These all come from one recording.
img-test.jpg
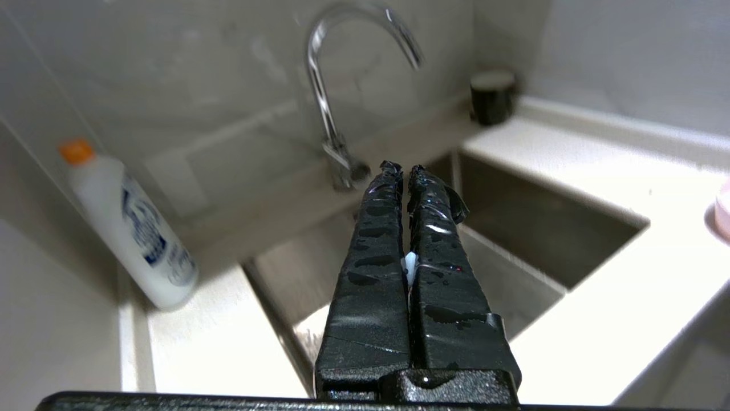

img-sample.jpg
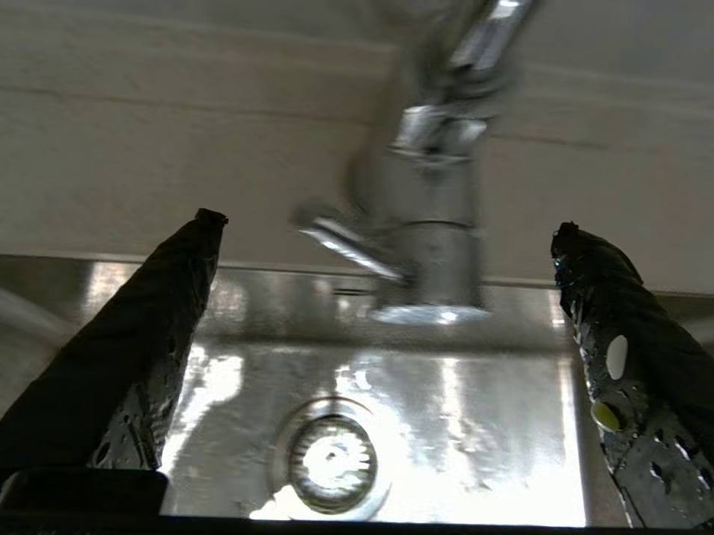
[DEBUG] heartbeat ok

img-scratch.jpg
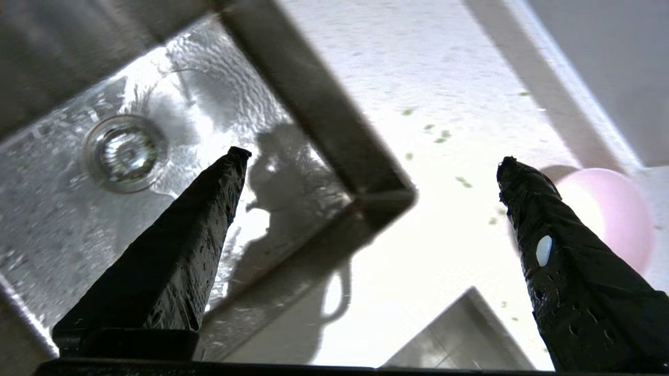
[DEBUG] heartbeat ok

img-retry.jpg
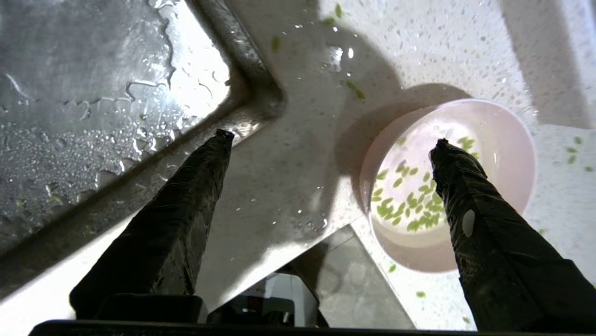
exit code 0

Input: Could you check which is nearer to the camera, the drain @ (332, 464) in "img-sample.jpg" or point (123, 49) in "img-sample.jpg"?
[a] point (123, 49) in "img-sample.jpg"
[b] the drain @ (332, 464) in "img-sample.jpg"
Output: [a]
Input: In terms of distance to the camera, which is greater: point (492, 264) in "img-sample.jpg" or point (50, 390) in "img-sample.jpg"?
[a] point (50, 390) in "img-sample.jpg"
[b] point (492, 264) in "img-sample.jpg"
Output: [b]
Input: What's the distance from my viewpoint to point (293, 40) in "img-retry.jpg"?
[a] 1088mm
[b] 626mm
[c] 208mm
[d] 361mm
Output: [c]
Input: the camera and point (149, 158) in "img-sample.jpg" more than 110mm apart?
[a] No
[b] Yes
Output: [b]
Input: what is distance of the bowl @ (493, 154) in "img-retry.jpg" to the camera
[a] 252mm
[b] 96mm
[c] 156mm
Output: [a]
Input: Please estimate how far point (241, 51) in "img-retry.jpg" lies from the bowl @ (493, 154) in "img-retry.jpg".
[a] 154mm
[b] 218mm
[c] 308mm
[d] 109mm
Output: [b]
